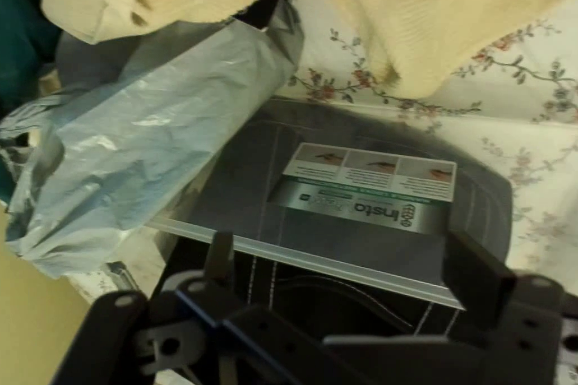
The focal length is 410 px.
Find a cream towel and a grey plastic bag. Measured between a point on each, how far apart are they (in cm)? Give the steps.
Cream towel: at (424, 29), depth: about 39.9 cm
Grey plastic bag: at (135, 133), depth: about 36.8 cm
Offset in the image plane: about 29.1 cm
Depth offset = 39.9 - 36.8 = 3.1 cm
Straight-line distance = sqrt(offset in the image plane^2 + depth offset^2) = sqrt(29.1^2 + 3.1^2) = 29.3 cm
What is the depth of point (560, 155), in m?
0.443
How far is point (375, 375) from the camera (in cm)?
8.4
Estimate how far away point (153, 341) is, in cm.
11.1
